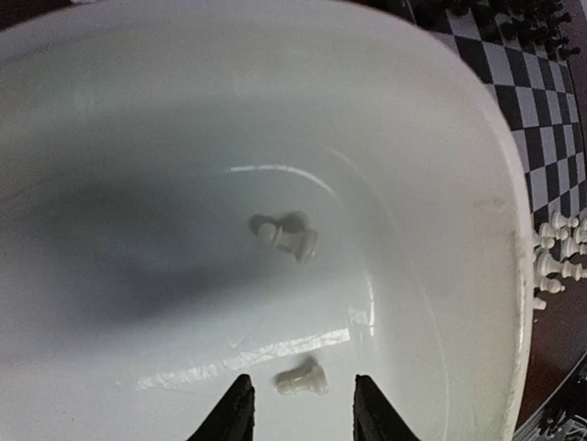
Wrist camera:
> If the end effector travels 20 cm straight along where it's pointed, does it stop short of the white pawn at x=559, y=220? Return JSON.
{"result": false}
> The white pawn at x=559, y=220 relative to the end effector axis, up/down, as seen from the wrist camera in centimetres? Return JSON. Count down as positive.
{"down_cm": -0.5}
> What lateral correction lines the TCP up with the white pawn at x=559, y=220 in centimetres? Return JSON. Positive means left.
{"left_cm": -23.2}
